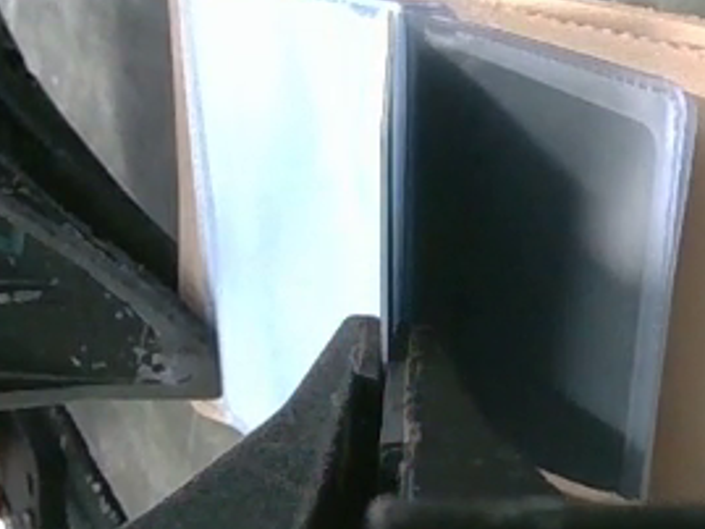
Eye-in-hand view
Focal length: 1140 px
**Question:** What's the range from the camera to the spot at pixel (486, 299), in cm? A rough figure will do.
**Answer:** Its depth is about 15 cm.

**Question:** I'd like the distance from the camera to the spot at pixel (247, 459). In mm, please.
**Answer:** Somewhere near 97 mm.

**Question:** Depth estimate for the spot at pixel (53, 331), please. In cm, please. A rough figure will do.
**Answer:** The spot at pixel (53, 331) sits about 23 cm away.

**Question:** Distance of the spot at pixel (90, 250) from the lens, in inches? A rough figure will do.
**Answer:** That's 9 in.

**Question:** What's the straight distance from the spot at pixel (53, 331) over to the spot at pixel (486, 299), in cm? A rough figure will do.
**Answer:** Somewhere around 11 cm.

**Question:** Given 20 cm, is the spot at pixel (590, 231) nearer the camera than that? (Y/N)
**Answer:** Y.

